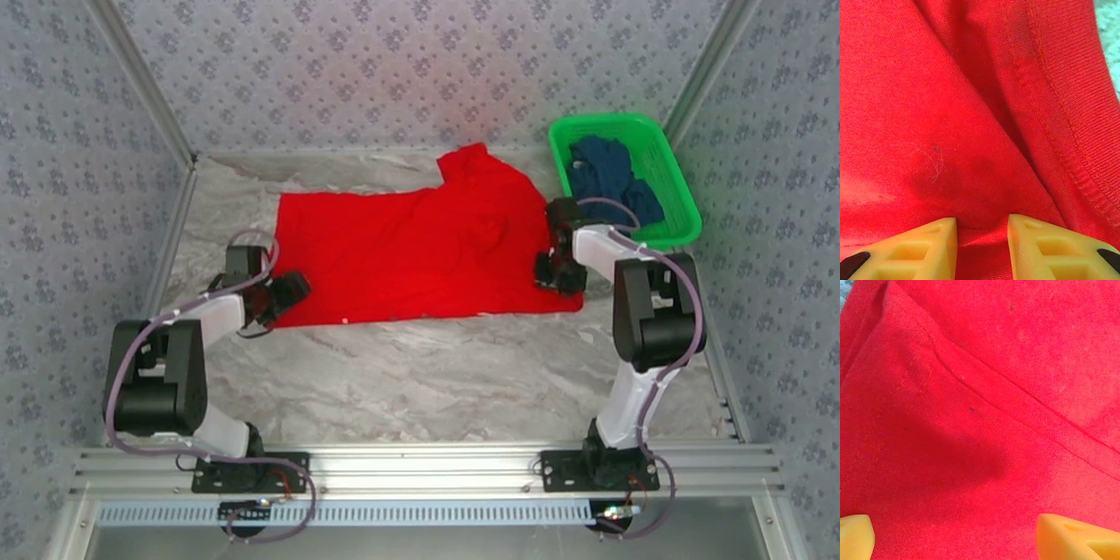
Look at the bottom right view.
In the photo, the hemmed cloth at 997,375 is found to the right of the gripper.
Projected onto the approach axis, the distance from the fingertips to the hemmed cloth at 997,375 comes to 4.7cm.
